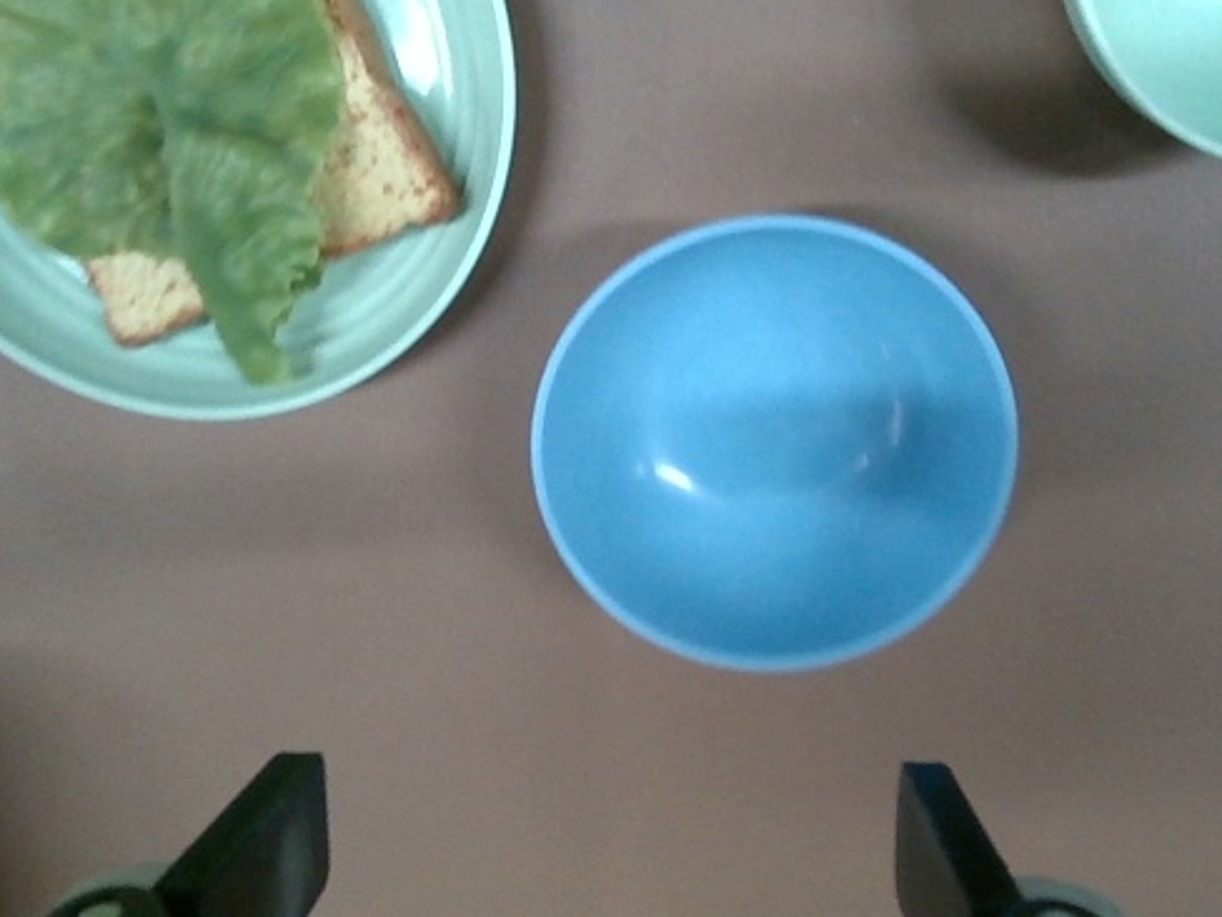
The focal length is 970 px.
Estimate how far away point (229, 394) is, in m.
0.305
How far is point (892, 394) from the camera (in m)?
0.307
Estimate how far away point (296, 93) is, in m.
0.267
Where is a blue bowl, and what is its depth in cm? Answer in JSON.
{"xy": [775, 412], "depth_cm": 31.6}
